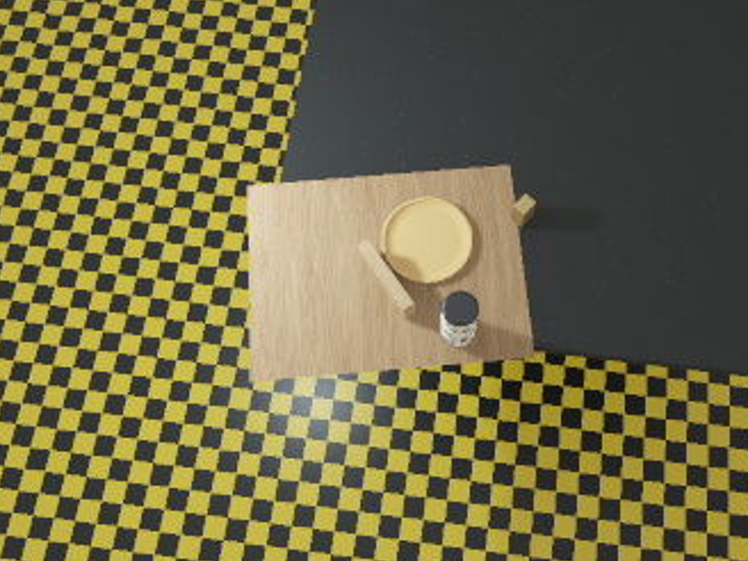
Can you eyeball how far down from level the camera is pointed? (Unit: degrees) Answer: 71 deg.
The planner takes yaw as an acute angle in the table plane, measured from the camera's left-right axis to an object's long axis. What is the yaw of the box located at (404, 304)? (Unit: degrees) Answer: 57 deg.
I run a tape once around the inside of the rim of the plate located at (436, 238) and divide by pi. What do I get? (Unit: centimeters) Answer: 14 cm.
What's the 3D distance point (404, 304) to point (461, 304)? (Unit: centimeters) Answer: 12 cm.
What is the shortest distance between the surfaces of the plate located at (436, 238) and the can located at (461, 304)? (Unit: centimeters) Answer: 6 cm.
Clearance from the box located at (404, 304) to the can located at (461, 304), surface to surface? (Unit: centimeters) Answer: 5 cm.
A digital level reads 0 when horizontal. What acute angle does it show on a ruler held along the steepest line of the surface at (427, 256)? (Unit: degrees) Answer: 0 deg.
